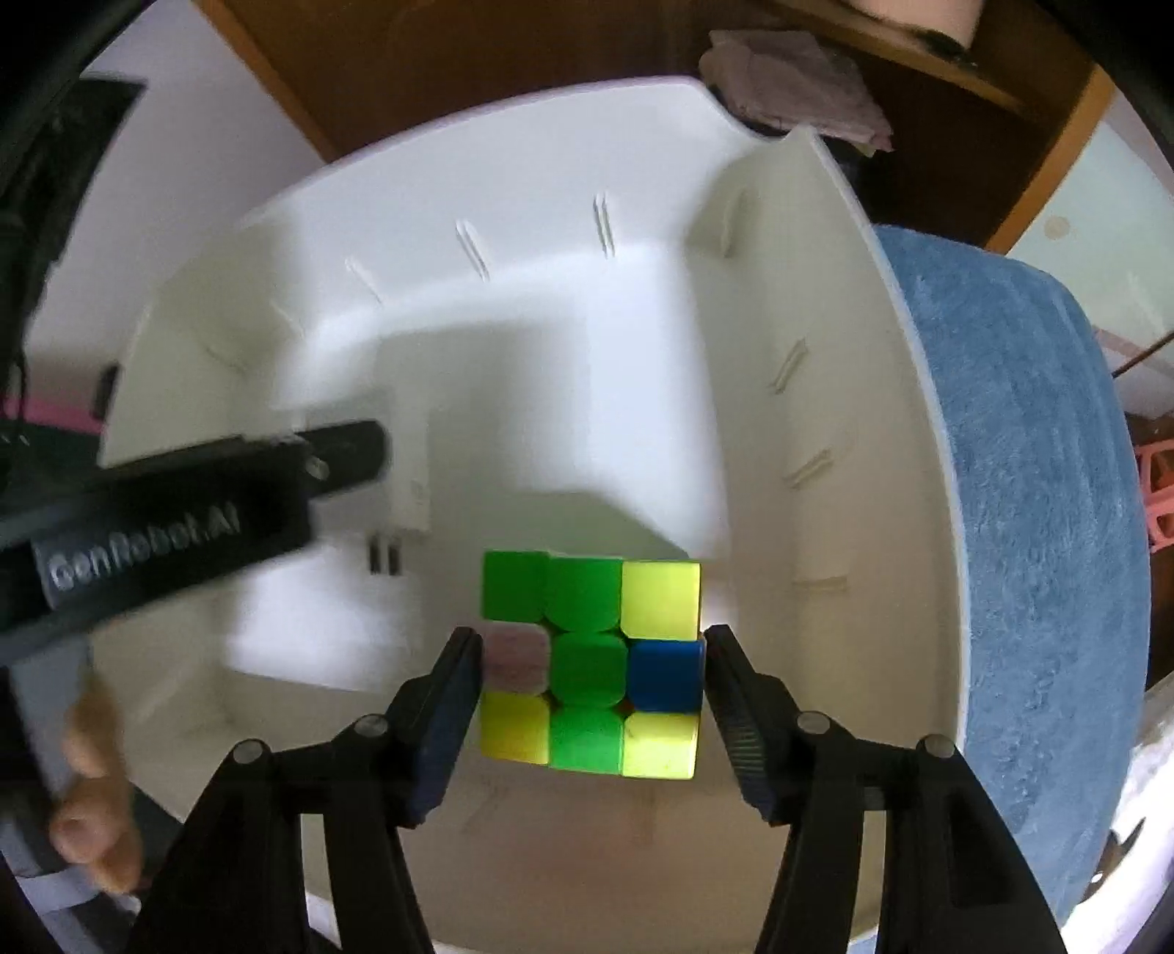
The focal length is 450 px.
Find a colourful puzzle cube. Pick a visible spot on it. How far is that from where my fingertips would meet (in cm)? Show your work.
Where the fingertips would meet: at (597, 642), depth ≈ 12.9 cm
Colourful puzzle cube: at (588, 661), depth ≈ 9.9 cm
Ahead = object depth − fingertip depth = 9.9 − 12.9 = -3.0 cm
Right of the fingertips ≈ -0.2 cm
Down from the fingertips ≈ -0.4 cm
Total distance = √(ahead² + right² + down²) = √((-3.0)² + (-0.2)² + (-0.4)²) = 3.0 cm
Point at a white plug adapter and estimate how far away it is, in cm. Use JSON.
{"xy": [408, 492], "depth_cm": 17.2}
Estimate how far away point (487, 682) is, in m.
0.103
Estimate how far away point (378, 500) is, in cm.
16.9
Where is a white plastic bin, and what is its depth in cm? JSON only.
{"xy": [830, 309], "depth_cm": 10.0}
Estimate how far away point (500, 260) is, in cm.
17.6
